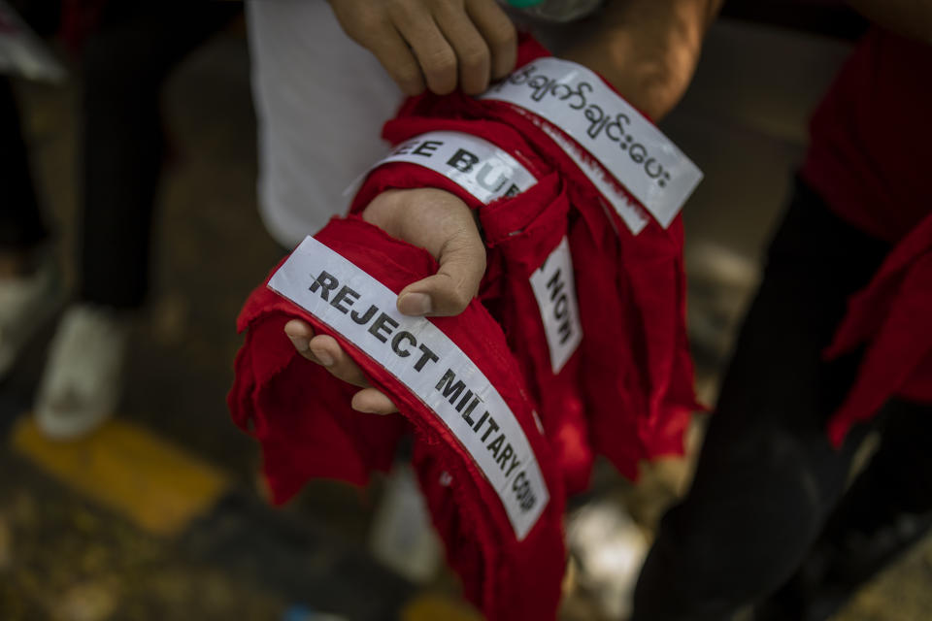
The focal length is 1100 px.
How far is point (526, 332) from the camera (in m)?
0.881
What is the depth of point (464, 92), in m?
0.901
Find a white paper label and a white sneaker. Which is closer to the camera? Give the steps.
White paper label: at (420, 371), depth ≈ 79.2 cm
White sneaker: at (82, 373), depth ≈ 146.6 cm
Depths: 79.2 < 146.6
Closer to the camera: white paper label
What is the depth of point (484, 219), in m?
0.829
